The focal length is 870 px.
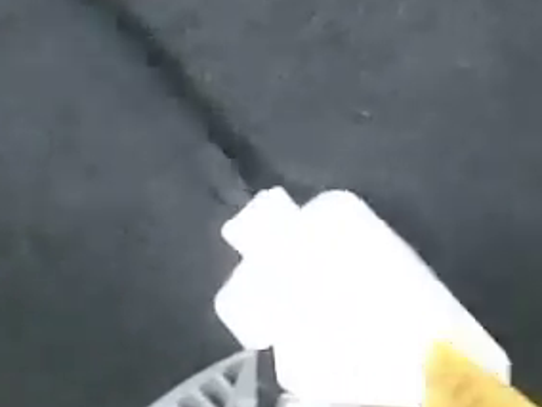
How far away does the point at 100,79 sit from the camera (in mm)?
163

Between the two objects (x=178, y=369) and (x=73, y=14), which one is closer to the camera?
(x=73, y=14)

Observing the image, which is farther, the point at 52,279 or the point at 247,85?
the point at 52,279

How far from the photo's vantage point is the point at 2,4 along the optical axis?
161 millimetres

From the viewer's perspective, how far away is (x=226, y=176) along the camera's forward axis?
167 millimetres

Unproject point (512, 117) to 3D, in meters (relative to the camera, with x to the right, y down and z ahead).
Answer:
(0.043, -0.015, 0.152)

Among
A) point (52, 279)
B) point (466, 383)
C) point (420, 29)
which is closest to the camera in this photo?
point (466, 383)

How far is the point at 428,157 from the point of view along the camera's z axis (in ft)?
0.519

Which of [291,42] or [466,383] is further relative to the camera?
[291,42]

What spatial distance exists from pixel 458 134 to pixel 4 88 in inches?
3.33

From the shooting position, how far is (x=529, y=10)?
0.145 metres

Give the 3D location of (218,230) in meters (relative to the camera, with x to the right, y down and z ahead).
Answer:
(-0.010, 0.005, 0.171)

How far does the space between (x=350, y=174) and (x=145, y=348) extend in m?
0.060

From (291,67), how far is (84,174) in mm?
46

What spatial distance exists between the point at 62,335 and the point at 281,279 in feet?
0.236

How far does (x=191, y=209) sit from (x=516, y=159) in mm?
63

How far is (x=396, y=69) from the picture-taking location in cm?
15.3

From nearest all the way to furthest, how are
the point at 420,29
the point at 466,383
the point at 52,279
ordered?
the point at 466,383 → the point at 420,29 → the point at 52,279

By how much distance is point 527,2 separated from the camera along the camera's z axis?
0.474ft

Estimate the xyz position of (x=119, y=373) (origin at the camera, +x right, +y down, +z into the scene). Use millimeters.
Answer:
(-33, 37, 190)

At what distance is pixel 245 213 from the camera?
15.4 centimetres

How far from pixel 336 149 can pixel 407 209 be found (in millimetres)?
18

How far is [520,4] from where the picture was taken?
0.145 m
